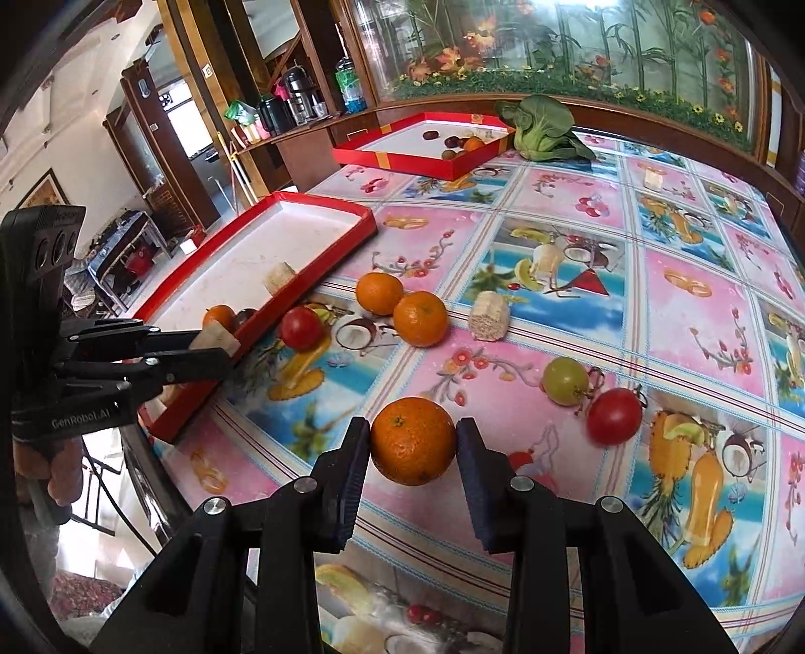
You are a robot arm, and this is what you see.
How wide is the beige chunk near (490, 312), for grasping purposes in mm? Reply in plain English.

The physical width of the beige chunk near (490, 312) comes out to 25 mm.

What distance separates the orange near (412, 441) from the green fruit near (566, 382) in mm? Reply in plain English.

Measured point to point, the orange near (412, 441) and the green fruit near (566, 382) are 90 mm apart.

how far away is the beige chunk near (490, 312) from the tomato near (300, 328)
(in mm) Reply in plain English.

The distance separating the tomato near (300, 328) and the beige chunk near (490, 312) is roughly 131 mm.

